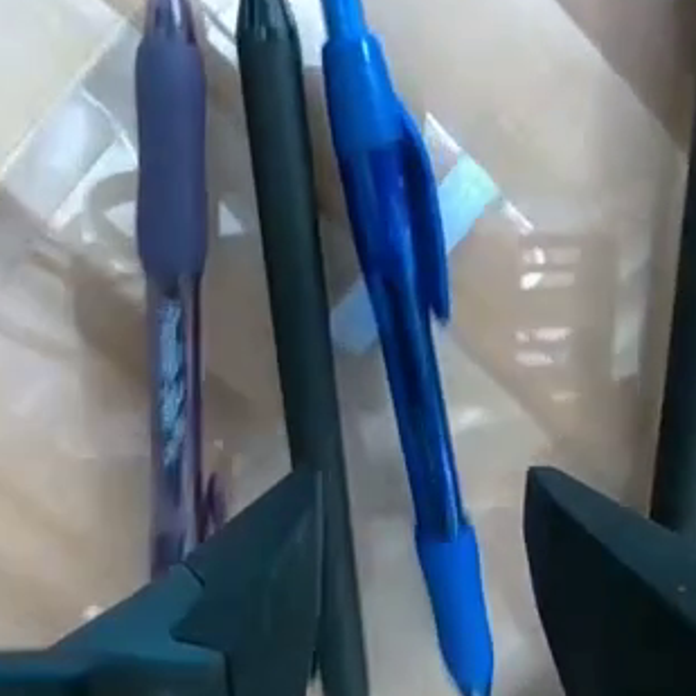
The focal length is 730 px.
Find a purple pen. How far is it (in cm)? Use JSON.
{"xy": [170, 260], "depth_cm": 12.2}
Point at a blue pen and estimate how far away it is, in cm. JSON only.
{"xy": [395, 260], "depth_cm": 12.4}
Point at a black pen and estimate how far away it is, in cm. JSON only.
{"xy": [289, 305], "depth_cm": 12.4}
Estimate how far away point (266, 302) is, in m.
0.134
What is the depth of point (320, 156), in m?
0.127
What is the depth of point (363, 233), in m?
0.123
